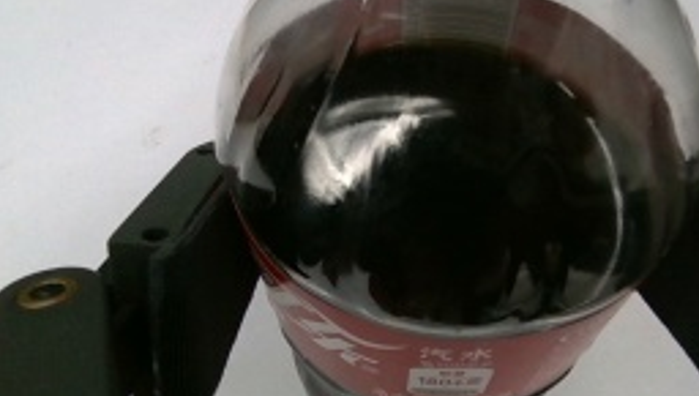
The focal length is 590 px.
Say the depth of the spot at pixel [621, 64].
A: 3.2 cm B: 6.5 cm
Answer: B
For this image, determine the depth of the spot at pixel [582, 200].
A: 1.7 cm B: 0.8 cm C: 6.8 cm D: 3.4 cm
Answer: C
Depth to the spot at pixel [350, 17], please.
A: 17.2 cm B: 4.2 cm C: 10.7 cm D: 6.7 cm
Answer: D
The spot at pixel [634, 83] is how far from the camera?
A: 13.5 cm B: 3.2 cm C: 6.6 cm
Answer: C
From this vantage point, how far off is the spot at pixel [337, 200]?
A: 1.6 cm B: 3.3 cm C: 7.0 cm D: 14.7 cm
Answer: C
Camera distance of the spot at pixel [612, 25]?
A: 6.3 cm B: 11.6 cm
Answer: A
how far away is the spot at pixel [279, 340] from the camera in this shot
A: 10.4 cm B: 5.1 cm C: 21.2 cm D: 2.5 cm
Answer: C
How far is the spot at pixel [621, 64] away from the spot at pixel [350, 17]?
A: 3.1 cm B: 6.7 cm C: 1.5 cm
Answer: A
